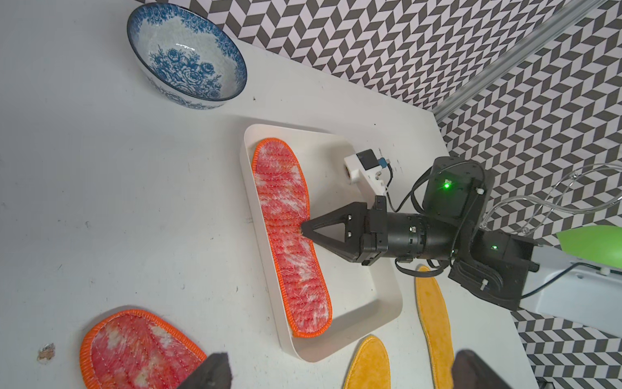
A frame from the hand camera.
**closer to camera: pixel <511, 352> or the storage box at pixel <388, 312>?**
The storage box at pixel <388, 312>.

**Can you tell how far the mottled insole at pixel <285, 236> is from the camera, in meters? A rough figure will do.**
About 0.36 m.

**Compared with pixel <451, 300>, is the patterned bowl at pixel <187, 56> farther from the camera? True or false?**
False.

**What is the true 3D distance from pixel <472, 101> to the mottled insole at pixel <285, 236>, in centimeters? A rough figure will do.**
About 73 cm.

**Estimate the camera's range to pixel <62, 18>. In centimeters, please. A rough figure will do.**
About 33 cm.

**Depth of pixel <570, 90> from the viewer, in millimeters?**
About 615 mm.

